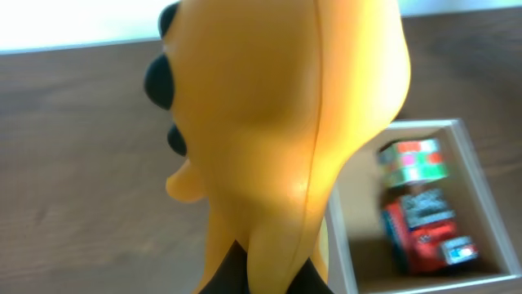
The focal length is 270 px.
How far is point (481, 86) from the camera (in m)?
0.501
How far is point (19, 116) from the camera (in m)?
0.390
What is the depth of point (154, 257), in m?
0.340
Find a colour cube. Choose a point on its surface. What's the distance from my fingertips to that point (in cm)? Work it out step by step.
Where the fingertips would meet: pixel (261, 241), depth ≈ 9.5 cm
Colour cube: pixel (410, 158), depth ≈ 36.0 cm
Forward = object depth - fingertip depth = 36.0 - 9.5 = 26.5 cm
Right of the fingertips ≈ 20.2 cm
Down from the fingertips ≈ -1.8 cm
Straight-line distance = √(forward² + right² + down²) = √(26.5² + 20.2² + (-1.8)²) = 33.4 cm
